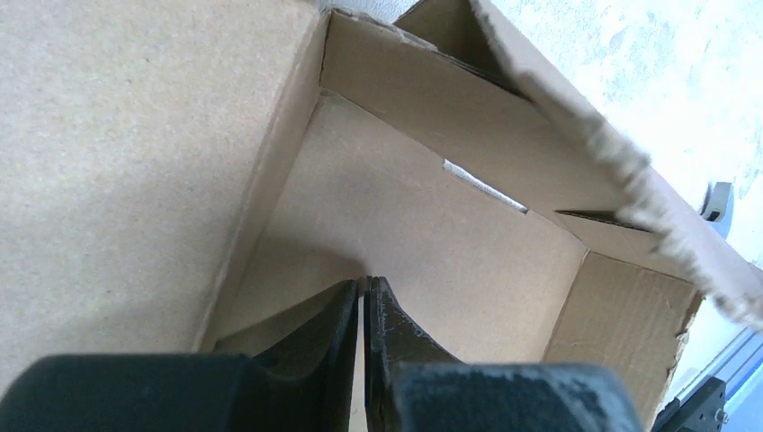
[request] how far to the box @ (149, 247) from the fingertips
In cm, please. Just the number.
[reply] 7.4
